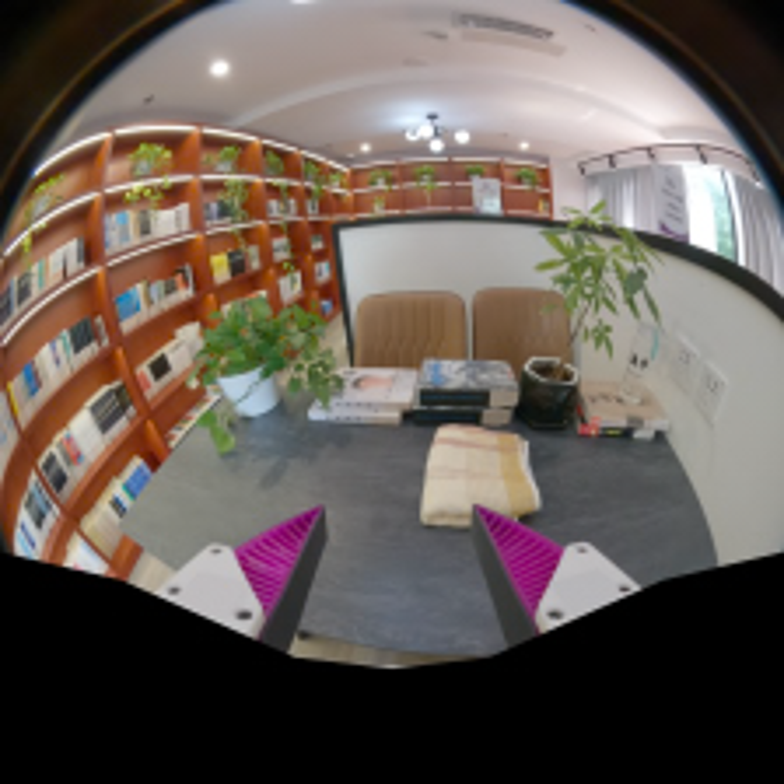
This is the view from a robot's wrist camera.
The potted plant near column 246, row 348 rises 269 mm from the tabletop.
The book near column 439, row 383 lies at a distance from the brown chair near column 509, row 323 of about 614 mm.
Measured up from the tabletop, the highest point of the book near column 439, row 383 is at 86 mm.
